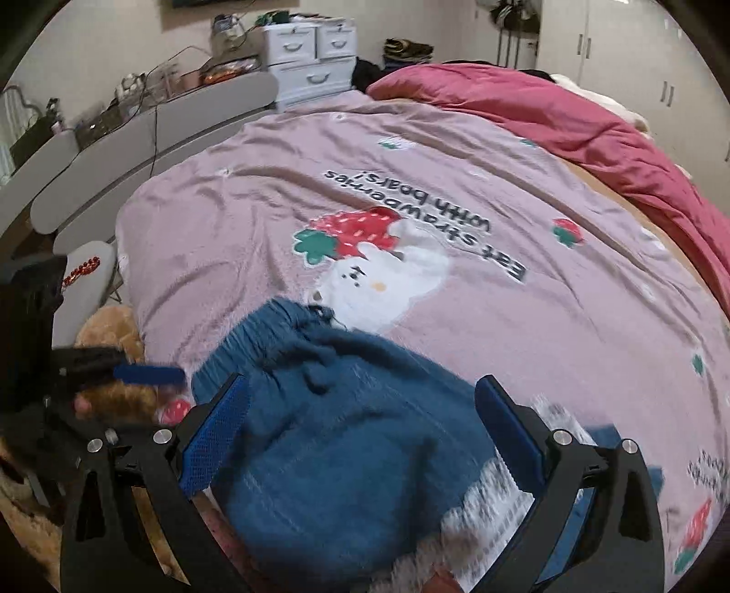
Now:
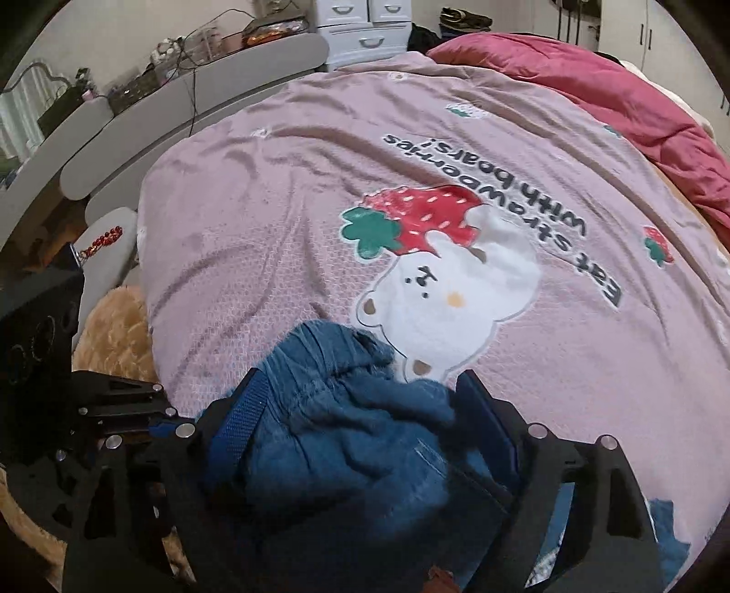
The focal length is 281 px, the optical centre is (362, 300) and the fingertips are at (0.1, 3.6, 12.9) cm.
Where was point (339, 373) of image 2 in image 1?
[299, 326]
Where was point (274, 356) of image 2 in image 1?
[252, 320]
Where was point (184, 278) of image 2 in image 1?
[171, 291]
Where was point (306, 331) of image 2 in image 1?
[274, 302]
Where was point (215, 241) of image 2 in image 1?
[196, 260]
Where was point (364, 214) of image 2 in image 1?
[310, 234]
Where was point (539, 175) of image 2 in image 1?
[453, 190]
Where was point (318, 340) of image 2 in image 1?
[283, 306]
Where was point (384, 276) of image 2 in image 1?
[326, 274]
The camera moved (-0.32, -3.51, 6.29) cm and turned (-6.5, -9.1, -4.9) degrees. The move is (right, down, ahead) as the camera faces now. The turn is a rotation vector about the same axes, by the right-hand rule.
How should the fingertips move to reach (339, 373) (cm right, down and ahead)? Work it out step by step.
Match in image 1: (299, 326)
Lens distortion: small
Without the rotation = (299, 326) rotated by (6.5, 9.1, 4.9) degrees = (344, 290)
Disparity in y = 290 - 373 = -83 px
Pixels from centre = 290 - 300 = -10 px
Depth = (focal length × move down - pixels from centre × move ahead) / disparity = (281 × (-3.51) - (-10) × 6.29) / (-83) = (-986.31 - (-62.9)) / (-83) = -923.41 / (-83) = 11.1 cm
Right of the camera = (x - centre x) × depth / focal length = (339 - 362) × 11.1 / 281 = -0.9 cm
Down from the camera = (y - centre y) × depth / focal length = (373 - 300) × 11.1 / 281 = 2.9 cm
Offset = (right, down, depth) - fingertips = (-0.9, 2.9, 11.1) - (0.1, 3.6, 12.9) = (-1.0, -0.7, -1.8) cm
Between the fingers? maybe
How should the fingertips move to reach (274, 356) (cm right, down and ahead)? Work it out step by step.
Match in image 1: (252, 320)
Lens distortion: small
Without the rotation = (252, 320) rotated by (6.5, 9.1, 4.9) degrees = (301, 281)
Disparity in y = 281 - 356 = -75 px
Pixels from centre = 281 - 300 = -19 px
Depth = (focal length × move down - pixels from centre × move ahead) / disparity = (281 × (-3.51) - (-19) × 6.29) / (-75) = (-986.31 - (-119.51)) / (-75) = -866.8 / (-75) = 11.6 cm
Right of the camera ≈ -3.8 cm
Down from the camera ≈ 2.4 cm
Offset = (right, down, depth) - fingertips = (-3.8, 2.4, 11.6) - (0.1, 3.6, 12.9) = (-3.9, -1.2, -1.3) cm
Between the fingers? maybe
